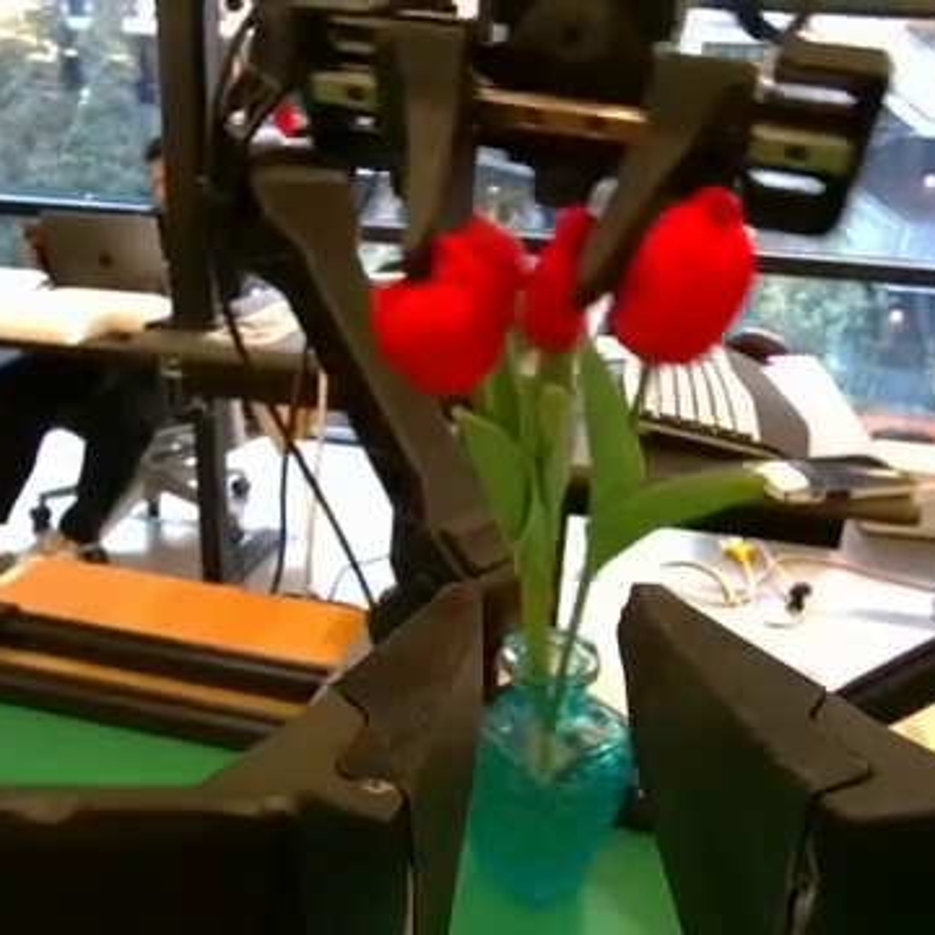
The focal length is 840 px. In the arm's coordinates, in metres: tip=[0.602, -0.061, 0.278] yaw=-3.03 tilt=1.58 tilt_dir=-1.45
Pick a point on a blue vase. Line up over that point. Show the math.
Blue vase: at (551, 780)
Spot straight below the gripper: below the picture
Gap right in the picture ≈ 0.035 m
Gap up in the picture ≈ 0.220 m
Picture right, in the arm's axes = (cos(yaw), sin(yaw)) = (cos(-3.03), sin(-3.03)) = (-0.994, -0.111)
Picture up, in the arm's axes = (-sin(yaw), cos(yaw)) = (0.111, -0.994)
Move = gap right × picture right + gap up × picture up = 0.035 × (-0.994, -0.111) + 0.220 × (0.111, -0.994) = (-0.010, -0.223) m
New position = tip + move = (0.602, -0.061) + (-0.010, -0.223) = (0.592, -0.284) m
Length of the move = √((-0.010)² + (-0.223)²) = 0.223 m
Lined up before moving (within 0.02 m)? 0.223 ≥ 0.02, so no
